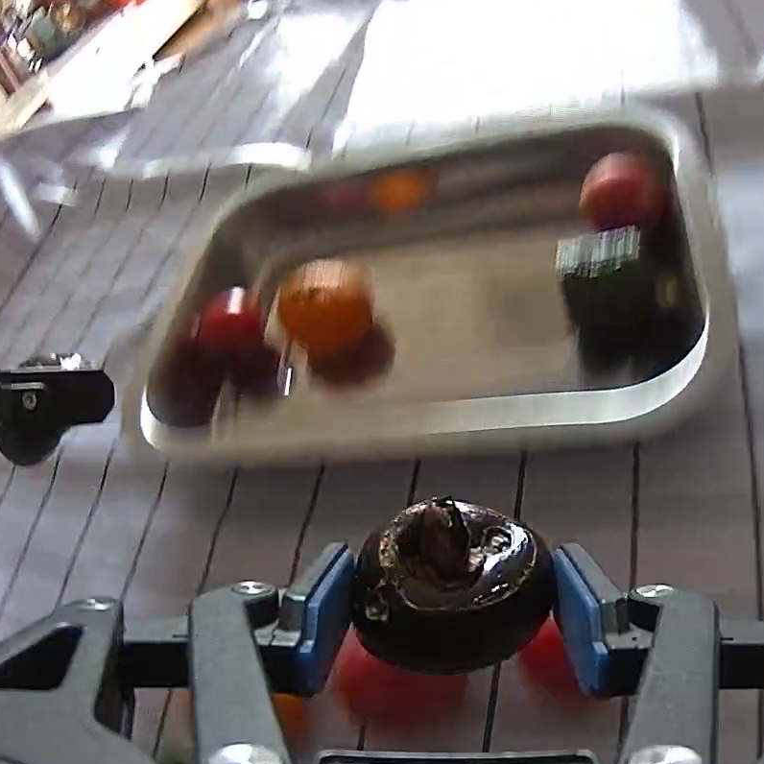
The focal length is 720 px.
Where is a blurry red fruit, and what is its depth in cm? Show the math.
Location: (622, 192)
Edge pixels: (580, 193), (665, 187)
Apparent span = sqrt((665 - 580)**2 + (193 - 187)**2) = 85 px
Real span ~ 3.6 cm
Depth = focal length * real span / apparent span = 720 * 3.6 / 85 = 30.5 cm
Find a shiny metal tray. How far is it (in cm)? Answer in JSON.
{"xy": [713, 291], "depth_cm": 23.6}
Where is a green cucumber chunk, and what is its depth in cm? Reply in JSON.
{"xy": [608, 277], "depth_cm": 25.5}
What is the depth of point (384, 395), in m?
0.296
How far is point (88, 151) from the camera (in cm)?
56.3
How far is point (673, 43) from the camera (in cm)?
38.2
